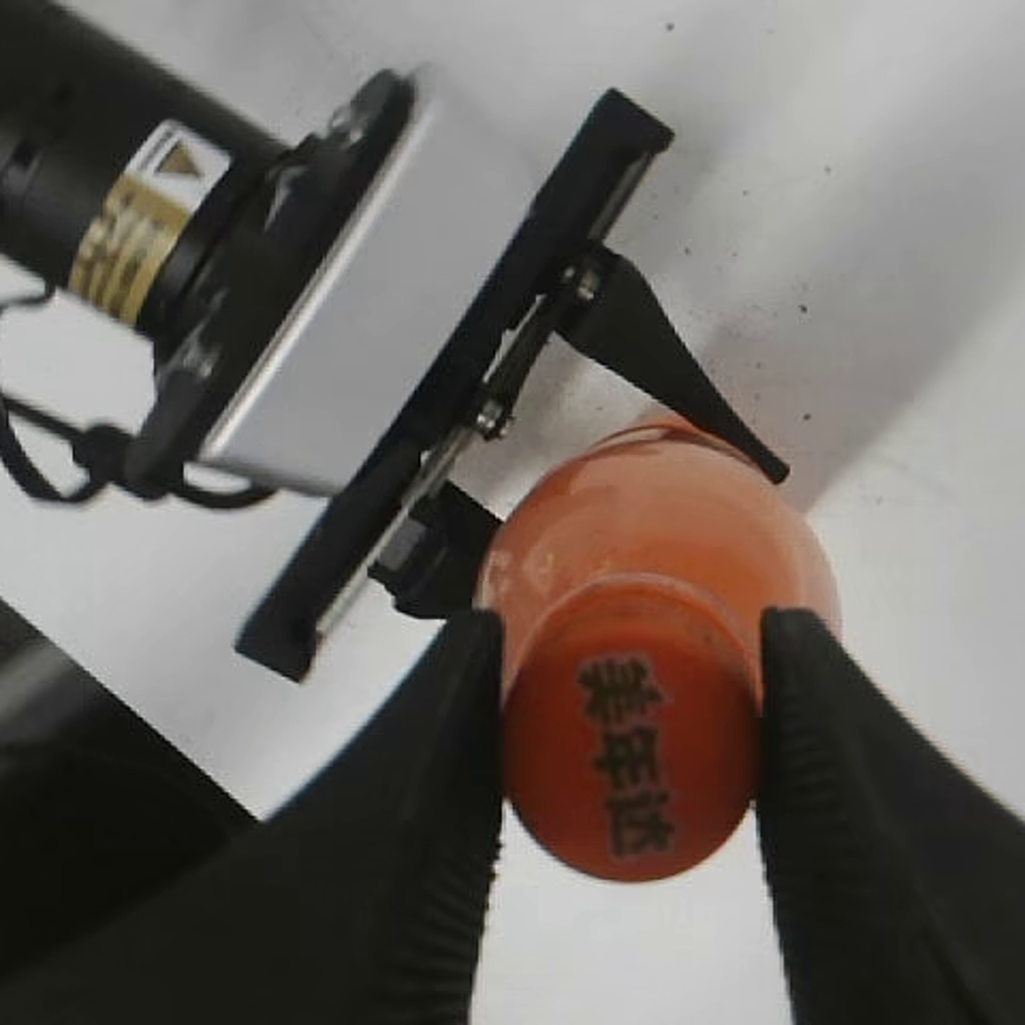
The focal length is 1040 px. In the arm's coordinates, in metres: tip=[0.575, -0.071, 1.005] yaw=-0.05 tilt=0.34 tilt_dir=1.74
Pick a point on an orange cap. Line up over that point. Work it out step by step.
Orange cap: at (624, 737)
Spot straight below the gripper: (635, 693)
Offset right in the picture ≈ 0.000 m
Offset up in the picture ≈ -0.001 m
Picture right, in the arm's axes = (cos(yaw), sin(yaw)) = (cos(-0.05), sin(-0.05)) = (0.999, -0.050)
Picture up, in the arm's axes = (-sin(yaw), cos(yaw)) = (0.050, 0.999)
Move = offset right × picture right + offset up × picture up = 0.000 × (0.999, -0.050) + (-0.001) × (0.050, 0.999) = (0.000, -0.001) m
Goal = tip + move = (0.575, -0.071) + (0.000, -0.001) = (0.575, -0.072) m
Length of the move = √(0.000² + (-0.001)²) = 0.001 m
Lined up before the move (within 0.02 m)? 0.001 < 0.02, so yes
